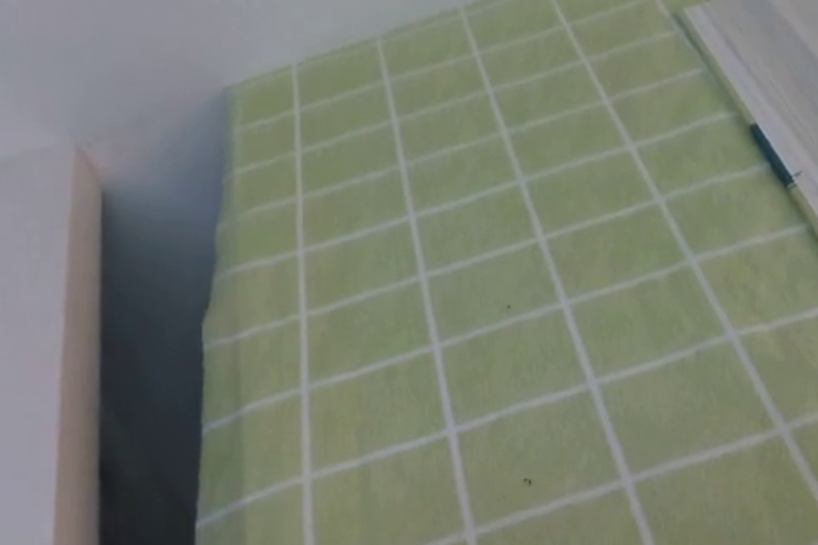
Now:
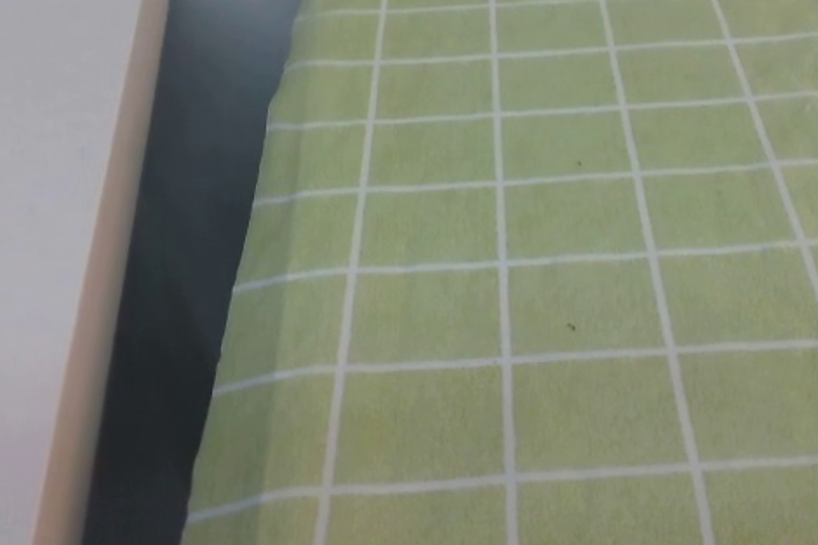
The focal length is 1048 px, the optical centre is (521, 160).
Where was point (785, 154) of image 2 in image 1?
[701, 247]
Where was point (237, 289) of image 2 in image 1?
[200, 524]
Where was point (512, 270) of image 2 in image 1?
[461, 436]
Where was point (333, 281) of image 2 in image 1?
[290, 493]
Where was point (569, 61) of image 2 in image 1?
[484, 204]
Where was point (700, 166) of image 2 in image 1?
[623, 280]
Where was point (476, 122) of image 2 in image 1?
[404, 289]
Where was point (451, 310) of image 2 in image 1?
[408, 493]
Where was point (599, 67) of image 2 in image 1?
[512, 202]
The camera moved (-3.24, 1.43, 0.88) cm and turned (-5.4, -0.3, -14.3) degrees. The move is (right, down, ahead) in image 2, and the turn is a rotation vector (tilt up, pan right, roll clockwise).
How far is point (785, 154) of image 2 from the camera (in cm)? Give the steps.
In image 1: (701, 247)
Lens distortion: small
Without the rotation = (701, 247) rotated by (5.4, 0.3, 14.3) degrees = (691, 191)
Parallax in x = 691 − 785 = -94 px
Pixels from centre = 691 − 521 = 170 px
Depth = (focal length × move right − pixels from centre × move ahead) ÷ parallax = (1048 × (-3.24) − 170 × 0.88) ÷ (-94) = (-3395.52 − 149.6) ÷ (-94) = -3545.12 ÷ (-94) = 37.7 cm
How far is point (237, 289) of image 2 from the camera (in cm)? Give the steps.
In image 1: (200, 524)
Lens distortion: small
Without the rotation = (200, 524) rotated by (5.4, 0.3, 14.3) degrees = (148, 330)
Parallax in x = 148 − 237 = -89 px
Pixels from centre = 148 − 521 = -373 px
Depth = (focal length × move right − pixels from centre × move ahead) ÷ parallax = (1048 × (-3.24) − (-373) × 0.88) ÷ (-89) = (-3395.52 − (-328.24)) ÷ (-89) = -3067.28 ÷ (-89) = 34.5 cm
